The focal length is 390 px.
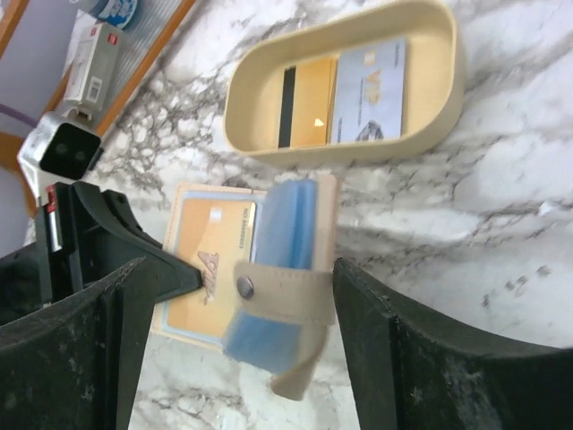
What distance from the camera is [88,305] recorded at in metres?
0.09

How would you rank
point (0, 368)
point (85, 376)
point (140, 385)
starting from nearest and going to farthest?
point (0, 368) < point (85, 376) < point (140, 385)

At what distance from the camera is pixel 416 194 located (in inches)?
11.19

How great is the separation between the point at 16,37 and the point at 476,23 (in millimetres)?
731

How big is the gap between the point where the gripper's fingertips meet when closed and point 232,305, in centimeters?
9.2

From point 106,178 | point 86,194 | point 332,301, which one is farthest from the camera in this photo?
point 106,178

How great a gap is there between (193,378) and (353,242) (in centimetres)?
21.0

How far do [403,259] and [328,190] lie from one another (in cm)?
14.0

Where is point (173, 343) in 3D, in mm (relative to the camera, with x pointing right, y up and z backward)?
(-119, -134, -396)

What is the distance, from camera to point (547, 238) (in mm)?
238

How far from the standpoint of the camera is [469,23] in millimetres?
284

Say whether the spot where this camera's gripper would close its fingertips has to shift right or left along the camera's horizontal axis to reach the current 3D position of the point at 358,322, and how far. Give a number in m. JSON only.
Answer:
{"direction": "right", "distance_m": 0.037}

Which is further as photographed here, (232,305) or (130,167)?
(130,167)

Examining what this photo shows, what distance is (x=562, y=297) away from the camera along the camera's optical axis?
229mm

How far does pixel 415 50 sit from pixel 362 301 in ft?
0.81

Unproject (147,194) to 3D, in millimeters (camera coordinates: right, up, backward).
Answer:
(-171, 25, -464)

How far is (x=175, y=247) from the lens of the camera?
0.26m

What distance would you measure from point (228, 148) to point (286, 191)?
0.771 ft

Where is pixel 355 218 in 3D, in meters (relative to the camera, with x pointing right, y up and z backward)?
(0.053, -0.003, -0.307)

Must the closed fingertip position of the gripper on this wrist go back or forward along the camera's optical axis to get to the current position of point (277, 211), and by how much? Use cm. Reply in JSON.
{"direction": "forward", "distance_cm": 3.3}

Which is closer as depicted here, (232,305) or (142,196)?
(232,305)

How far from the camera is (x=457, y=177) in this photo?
0.889ft

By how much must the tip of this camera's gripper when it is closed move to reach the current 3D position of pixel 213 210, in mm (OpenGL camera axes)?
(-31, 22, -102)

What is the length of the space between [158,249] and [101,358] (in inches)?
6.20

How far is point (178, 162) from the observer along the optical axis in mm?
439

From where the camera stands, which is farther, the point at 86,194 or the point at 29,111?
the point at 29,111

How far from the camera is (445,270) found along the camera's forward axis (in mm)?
266
